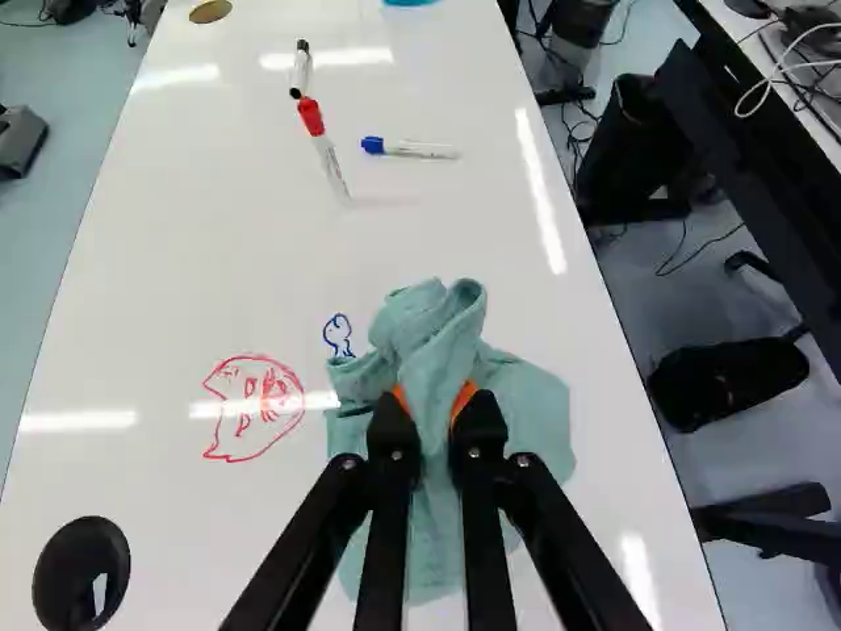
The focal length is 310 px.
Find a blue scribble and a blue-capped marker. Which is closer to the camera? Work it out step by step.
Blue scribble: at (337, 331), depth ≈ 31.7 cm
Blue-capped marker: at (375, 145), depth ≈ 39.4 cm
Compare the depths: 31.7 < 39.4
Closer: blue scribble
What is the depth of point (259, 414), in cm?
28.8
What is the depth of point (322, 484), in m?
0.115
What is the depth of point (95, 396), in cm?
29.5
